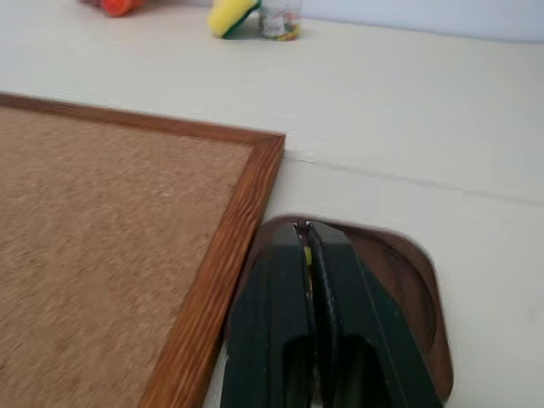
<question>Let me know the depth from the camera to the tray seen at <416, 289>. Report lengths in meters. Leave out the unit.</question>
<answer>0.150</answer>
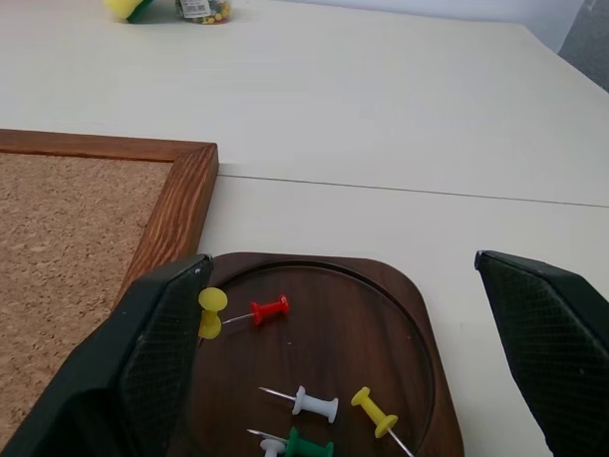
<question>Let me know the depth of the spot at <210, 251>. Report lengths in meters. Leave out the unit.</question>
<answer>0.166</answer>
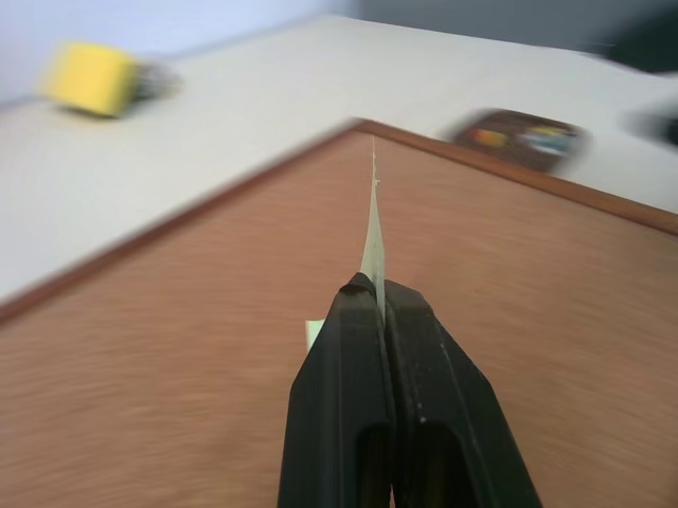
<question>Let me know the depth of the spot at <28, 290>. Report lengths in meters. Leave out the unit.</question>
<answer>0.231</answer>
